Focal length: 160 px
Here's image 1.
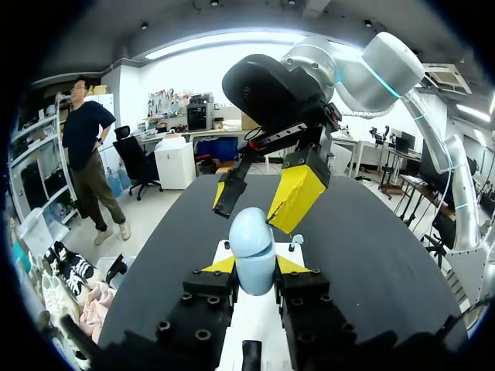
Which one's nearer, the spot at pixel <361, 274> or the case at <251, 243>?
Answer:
case at <251, 243>
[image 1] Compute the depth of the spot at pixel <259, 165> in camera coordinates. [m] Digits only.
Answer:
2.91
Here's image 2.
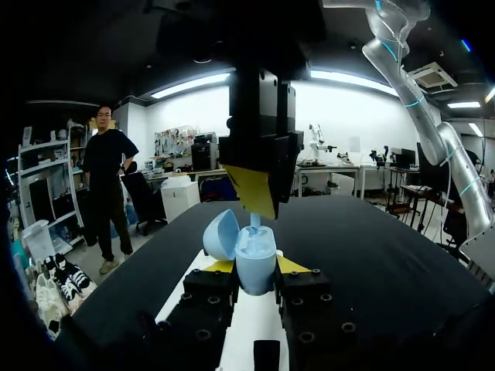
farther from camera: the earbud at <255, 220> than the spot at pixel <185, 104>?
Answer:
no
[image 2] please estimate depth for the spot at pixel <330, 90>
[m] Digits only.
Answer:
2.55
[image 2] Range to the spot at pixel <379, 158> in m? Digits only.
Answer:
2.29
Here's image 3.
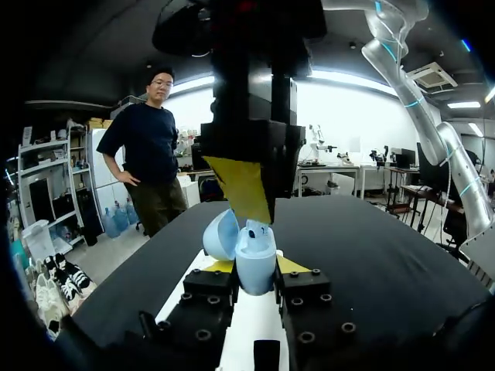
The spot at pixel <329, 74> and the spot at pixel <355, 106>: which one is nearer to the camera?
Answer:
spot at pixel <329, 74>
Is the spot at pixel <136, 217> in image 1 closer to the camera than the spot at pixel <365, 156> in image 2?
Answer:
yes
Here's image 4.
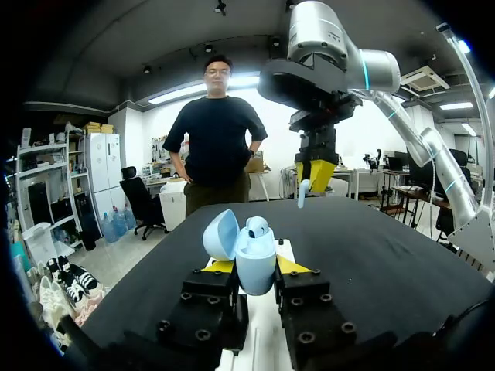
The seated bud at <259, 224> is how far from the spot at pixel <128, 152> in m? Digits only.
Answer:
3.82
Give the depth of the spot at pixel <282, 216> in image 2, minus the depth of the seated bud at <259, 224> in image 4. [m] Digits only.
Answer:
0.37
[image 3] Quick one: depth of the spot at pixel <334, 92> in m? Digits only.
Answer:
2.55
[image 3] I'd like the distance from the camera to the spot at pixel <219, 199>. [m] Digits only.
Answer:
2.81
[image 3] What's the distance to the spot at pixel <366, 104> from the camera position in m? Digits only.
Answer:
2.52
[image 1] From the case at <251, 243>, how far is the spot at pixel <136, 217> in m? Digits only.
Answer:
2.14
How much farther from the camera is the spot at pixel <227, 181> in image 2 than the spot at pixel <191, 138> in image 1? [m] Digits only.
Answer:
0.39
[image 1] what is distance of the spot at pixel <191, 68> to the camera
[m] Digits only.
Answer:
2.24
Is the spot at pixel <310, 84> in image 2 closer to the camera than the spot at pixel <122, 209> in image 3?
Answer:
no
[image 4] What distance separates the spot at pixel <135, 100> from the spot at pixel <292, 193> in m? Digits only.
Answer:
3.84
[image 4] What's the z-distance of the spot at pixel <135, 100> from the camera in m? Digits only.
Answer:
2.37
